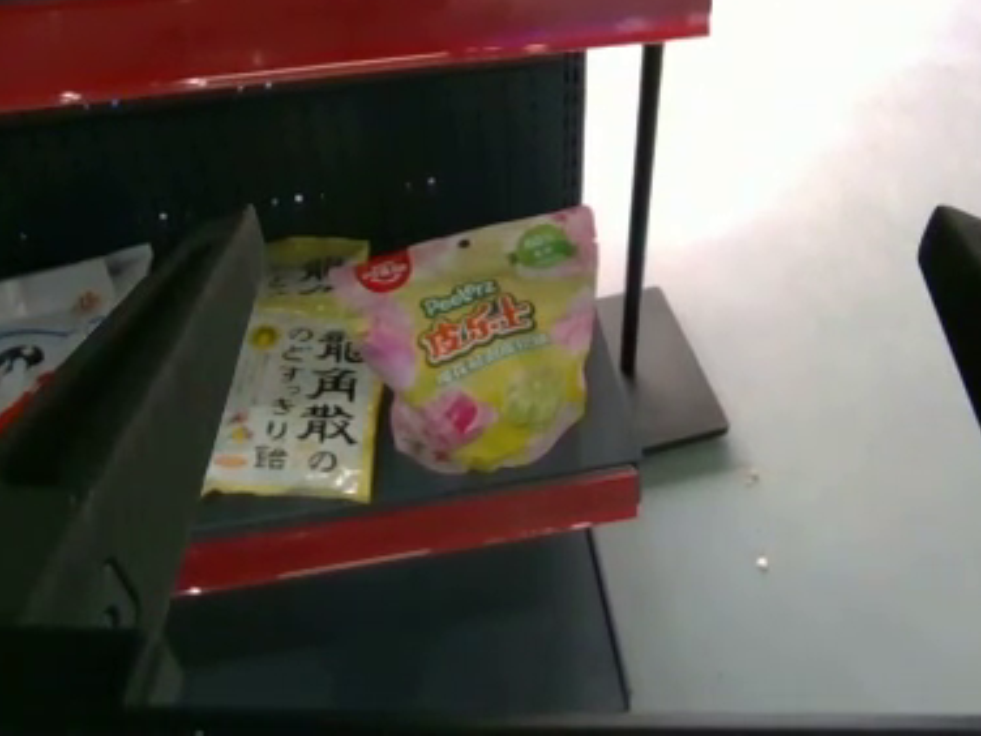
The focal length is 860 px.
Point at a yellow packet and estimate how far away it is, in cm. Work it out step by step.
Location: (476, 304)
Opposite edges: (382, 376), (594, 323)
Apparent size = √((594 − 382)² + (376 − 323)²) = 219 px
Real size ≈ 15.5 cm
Depth = focal length × real size / apparent size = 860 × 15.5 / 219 = 60.9 cm
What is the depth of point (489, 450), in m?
0.649
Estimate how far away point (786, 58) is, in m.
2.076
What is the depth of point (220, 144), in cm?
76.4
